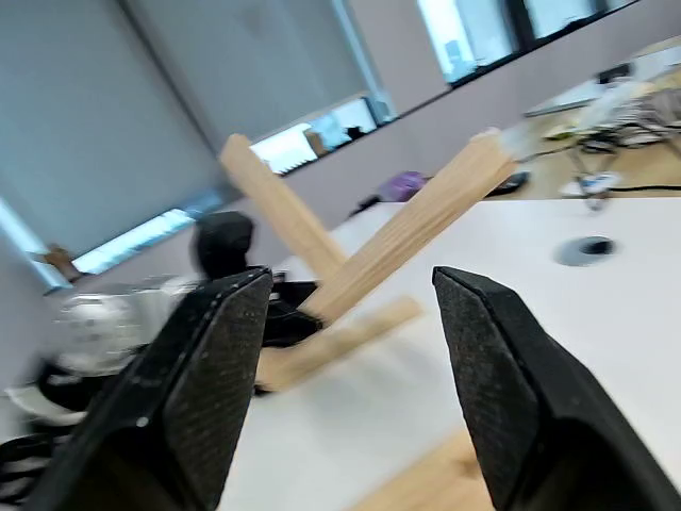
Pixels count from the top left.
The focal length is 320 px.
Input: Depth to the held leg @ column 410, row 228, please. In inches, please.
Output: I'd say 7.5 inches.
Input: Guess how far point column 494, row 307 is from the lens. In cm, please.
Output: Approximately 6.7 centimeters.
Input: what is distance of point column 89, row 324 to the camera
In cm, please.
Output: 27.3 centimeters or so.
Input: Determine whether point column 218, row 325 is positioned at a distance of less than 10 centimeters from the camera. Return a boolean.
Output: True
